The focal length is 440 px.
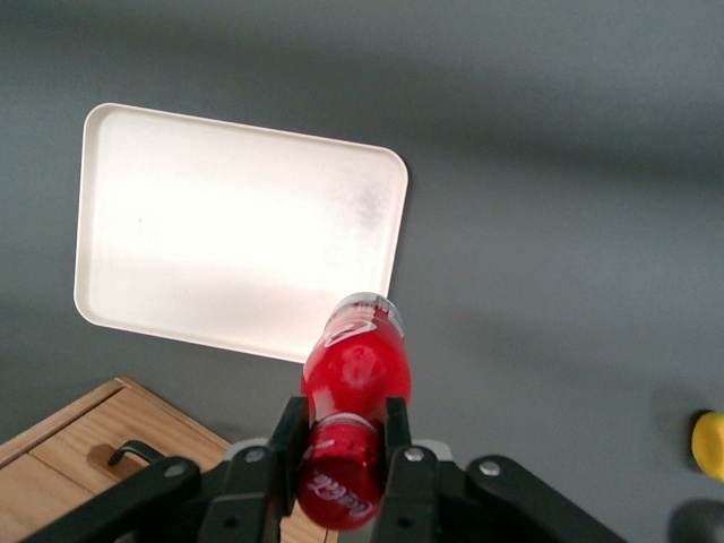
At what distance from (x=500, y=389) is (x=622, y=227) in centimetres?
23.9

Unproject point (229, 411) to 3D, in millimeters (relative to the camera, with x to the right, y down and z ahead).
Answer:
(-178, 179, 559)

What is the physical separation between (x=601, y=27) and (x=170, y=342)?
0.62 meters

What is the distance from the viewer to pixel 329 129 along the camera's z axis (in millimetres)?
497

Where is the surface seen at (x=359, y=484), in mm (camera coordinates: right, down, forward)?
(-2, 61, 125)

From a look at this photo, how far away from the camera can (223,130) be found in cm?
50.3

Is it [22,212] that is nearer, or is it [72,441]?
[72,441]

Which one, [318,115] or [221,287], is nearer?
[318,115]

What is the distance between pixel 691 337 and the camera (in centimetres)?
51.7

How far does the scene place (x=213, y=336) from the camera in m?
0.54

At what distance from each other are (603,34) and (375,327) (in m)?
0.46

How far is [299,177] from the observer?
508mm

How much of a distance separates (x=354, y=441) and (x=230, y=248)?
43.3 centimetres

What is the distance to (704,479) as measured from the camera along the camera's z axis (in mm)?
545

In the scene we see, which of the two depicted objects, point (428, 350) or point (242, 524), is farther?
point (428, 350)

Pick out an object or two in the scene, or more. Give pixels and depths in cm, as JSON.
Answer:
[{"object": "bottle", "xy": [352, 373], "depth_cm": 17.7}, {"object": "cream-white tray", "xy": [231, 231], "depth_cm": 52.2}]

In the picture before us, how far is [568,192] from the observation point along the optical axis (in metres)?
0.50

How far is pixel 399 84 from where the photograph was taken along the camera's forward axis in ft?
1.59
